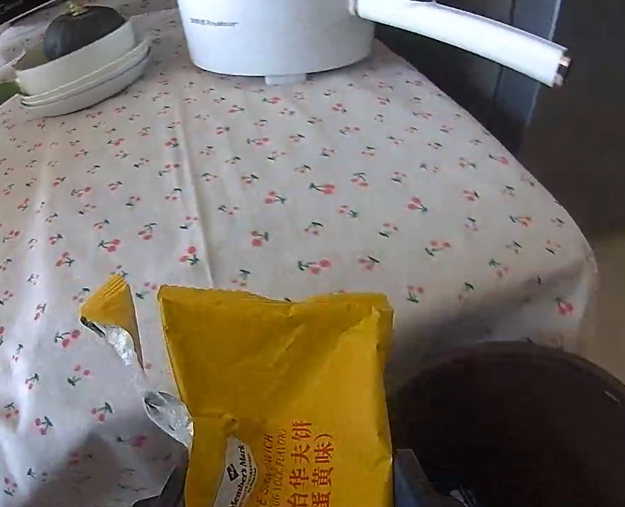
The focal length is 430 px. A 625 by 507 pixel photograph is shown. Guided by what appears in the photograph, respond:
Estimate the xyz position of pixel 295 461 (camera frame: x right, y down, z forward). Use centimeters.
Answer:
(-0.4, 5.2, 10.0)

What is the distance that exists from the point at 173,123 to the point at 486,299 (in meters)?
0.313

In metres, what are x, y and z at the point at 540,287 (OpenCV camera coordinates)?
(0.152, 0.016, 0.260)

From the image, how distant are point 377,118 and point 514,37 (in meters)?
0.146

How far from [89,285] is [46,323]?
0.038 m

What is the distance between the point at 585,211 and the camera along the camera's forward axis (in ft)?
1.950

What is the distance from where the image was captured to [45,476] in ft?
0.615

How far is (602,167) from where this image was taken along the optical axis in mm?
524

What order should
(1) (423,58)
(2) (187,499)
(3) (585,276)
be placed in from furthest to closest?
(1) (423,58) → (3) (585,276) → (2) (187,499)

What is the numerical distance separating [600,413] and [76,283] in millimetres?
362

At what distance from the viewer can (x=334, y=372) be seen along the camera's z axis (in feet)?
0.384

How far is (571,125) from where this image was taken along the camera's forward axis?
1.487 ft

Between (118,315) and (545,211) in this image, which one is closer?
(118,315)

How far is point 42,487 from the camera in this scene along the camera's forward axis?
190mm

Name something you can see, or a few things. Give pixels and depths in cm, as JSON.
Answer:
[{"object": "bin", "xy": [563, 454], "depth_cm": 26.6}, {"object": "yellow snack wrapper", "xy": [289, 454], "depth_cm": 10.2}]

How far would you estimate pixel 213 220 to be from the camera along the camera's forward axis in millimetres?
285

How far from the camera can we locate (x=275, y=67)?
0.414m

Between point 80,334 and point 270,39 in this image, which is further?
point 270,39
